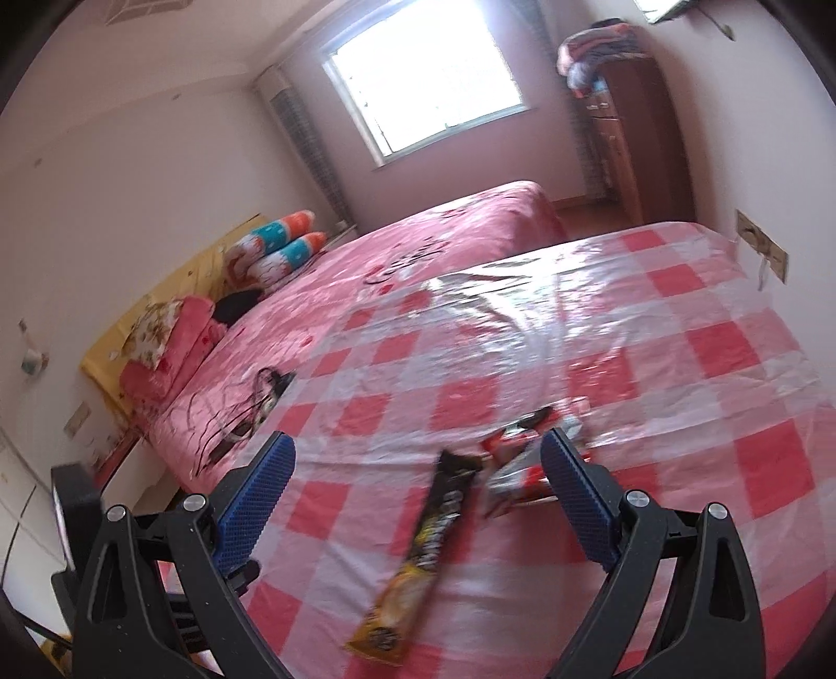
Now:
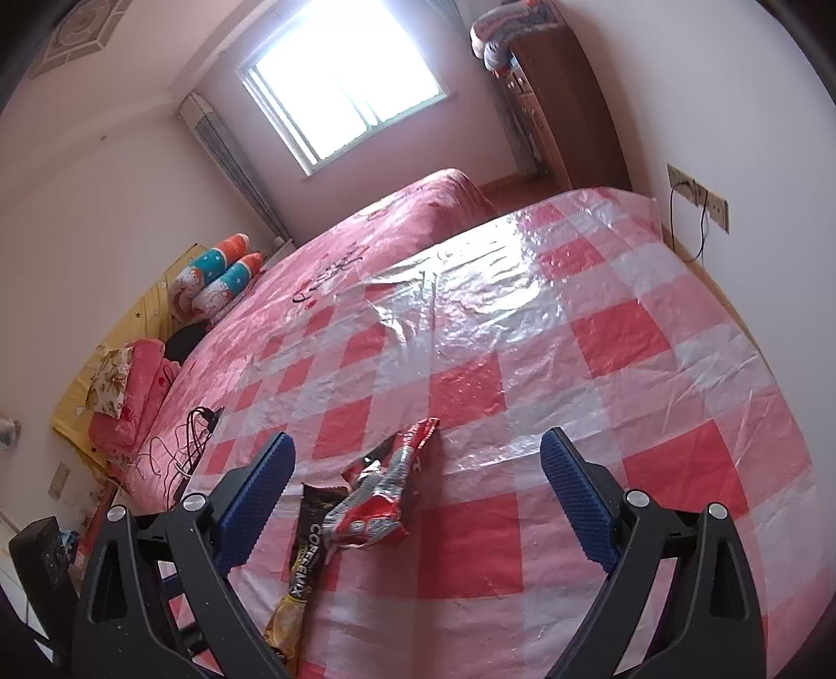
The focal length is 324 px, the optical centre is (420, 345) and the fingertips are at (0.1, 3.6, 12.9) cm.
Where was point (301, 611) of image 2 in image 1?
[429, 585]
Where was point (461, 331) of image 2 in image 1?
[586, 327]
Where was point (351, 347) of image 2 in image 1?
[465, 328]
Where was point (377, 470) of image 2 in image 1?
[538, 437]
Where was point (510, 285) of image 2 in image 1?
[628, 294]
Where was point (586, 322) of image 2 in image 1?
[697, 333]
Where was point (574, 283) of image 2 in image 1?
[684, 300]
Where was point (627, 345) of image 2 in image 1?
[729, 356]
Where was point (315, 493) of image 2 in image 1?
[454, 459]
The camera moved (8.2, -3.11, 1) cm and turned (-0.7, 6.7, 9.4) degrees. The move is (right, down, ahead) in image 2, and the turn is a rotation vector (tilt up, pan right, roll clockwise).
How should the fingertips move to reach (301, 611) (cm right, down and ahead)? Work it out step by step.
Same point in image 1: (429, 585)
Lens distortion: too large to triangulate
Depth by eye ~ 13.7 cm
Right of the camera ~ -7.3 cm
Down from the camera ~ 16.3 cm
From the fingertips = (right, down, depth) - fingertips = (-7.3, 16.3, 13.7) - (0.1, 3.6, 12.9) = (-7.4, 12.7, 0.8) cm
Between the fingers? no
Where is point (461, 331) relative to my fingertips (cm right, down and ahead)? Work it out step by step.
Same point in image 1: (586, 327)
Lens distortion: too large to triangulate
Depth by eye ~ 27.7 cm
Right of the camera = (x - centre x) * depth / focal length = (461 - 420) * 27.7 / 324 = 3.5 cm
Down from the camera = (y - centre y) * depth / focal length = (331 - 345) * 27.7 / 324 = -1.2 cm
From the fingertips = (right, down, depth) - fingertips = (3.5, -1.2, 27.7) - (0.1, 3.6, 12.9) = (3.4, -4.8, 14.8) cm
Between the fingers? no
